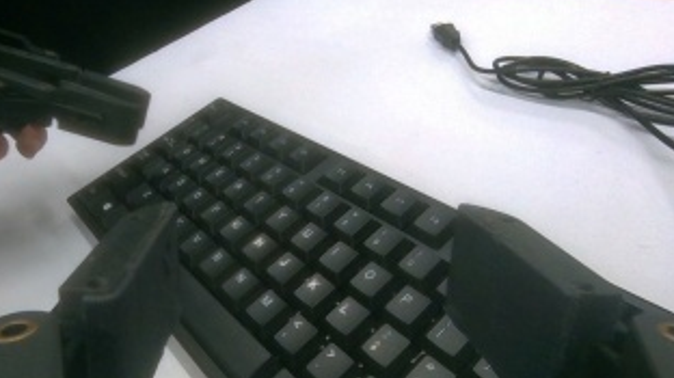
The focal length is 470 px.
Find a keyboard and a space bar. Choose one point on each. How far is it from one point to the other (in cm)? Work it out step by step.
Keyboard: at (325, 342), depth: about 17.8 cm
Space bar: at (238, 353), depth: about 18.2 cm
Offset in the image plane: about 3.3 cm
Depth offset = 18.2 - 17.8 = 0.4 cm
Distance = sqrt(offset in the image plane^2 + depth offset^2) = sqrt(3.3^2 + 0.4^2) = 3.3 cm
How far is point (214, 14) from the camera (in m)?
0.56
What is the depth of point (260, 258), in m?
0.21
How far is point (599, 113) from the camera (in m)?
0.26
